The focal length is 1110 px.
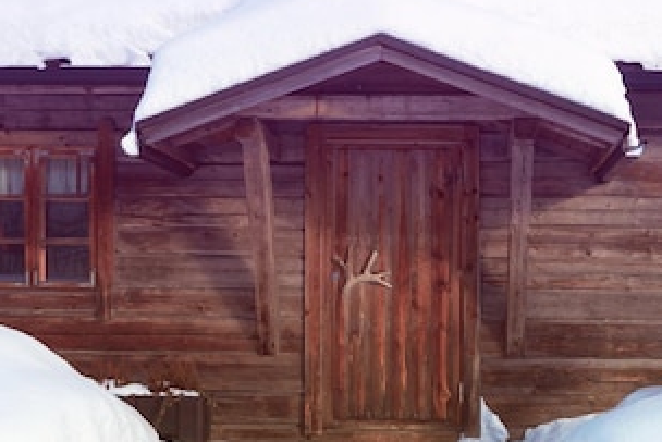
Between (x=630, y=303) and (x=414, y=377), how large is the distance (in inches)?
65.6

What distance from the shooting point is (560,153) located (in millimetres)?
8137

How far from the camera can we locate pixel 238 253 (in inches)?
327

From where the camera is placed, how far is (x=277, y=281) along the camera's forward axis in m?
8.16

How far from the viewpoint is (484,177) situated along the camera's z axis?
8.14 m

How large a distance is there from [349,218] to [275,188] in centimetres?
59

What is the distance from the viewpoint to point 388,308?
8218 millimetres

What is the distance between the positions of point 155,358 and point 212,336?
46cm

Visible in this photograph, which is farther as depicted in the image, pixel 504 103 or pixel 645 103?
pixel 645 103

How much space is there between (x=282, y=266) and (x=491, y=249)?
1540mm

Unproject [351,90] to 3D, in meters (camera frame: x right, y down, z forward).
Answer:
(0.15, -0.93, 7.82)

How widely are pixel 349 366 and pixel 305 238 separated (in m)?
1.00

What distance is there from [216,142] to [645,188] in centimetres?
317

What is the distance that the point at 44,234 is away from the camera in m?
8.51

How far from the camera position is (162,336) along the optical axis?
836cm

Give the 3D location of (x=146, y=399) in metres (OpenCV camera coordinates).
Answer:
(-1.27, 1.23, 7.79)

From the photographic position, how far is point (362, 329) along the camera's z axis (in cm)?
825

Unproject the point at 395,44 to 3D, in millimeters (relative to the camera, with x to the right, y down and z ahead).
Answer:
(391, -1074, 6710)

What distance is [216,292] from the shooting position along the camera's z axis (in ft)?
27.3

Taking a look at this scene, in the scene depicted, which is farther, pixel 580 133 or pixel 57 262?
pixel 57 262

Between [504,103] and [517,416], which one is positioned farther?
[517,416]
